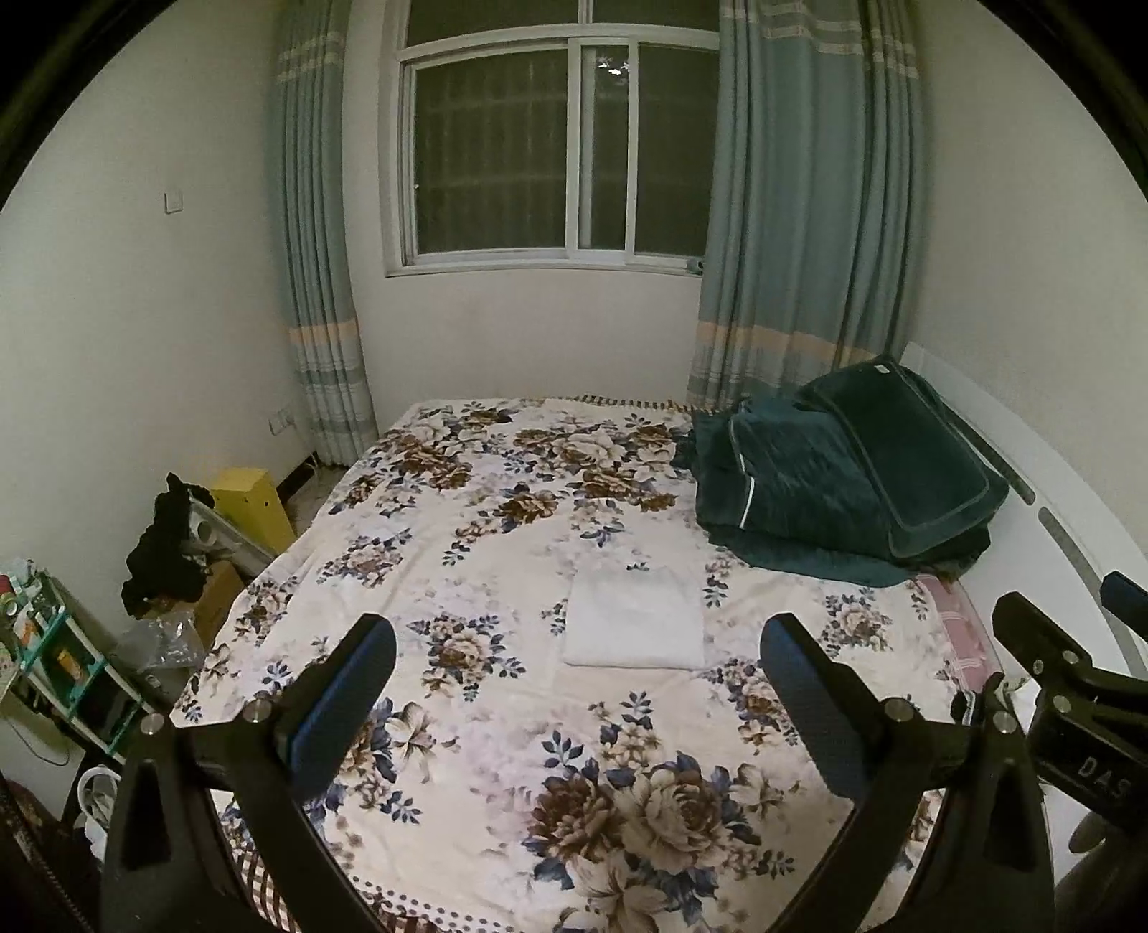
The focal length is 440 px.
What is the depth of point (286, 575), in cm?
86.9
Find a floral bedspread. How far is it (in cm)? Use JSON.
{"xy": [503, 725], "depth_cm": 61.4}
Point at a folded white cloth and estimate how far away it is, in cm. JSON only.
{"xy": [633, 618], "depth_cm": 81.0}
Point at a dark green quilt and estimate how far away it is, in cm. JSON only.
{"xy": [847, 473], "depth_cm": 92.6}
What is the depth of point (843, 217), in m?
1.224
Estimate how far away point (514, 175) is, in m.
1.600
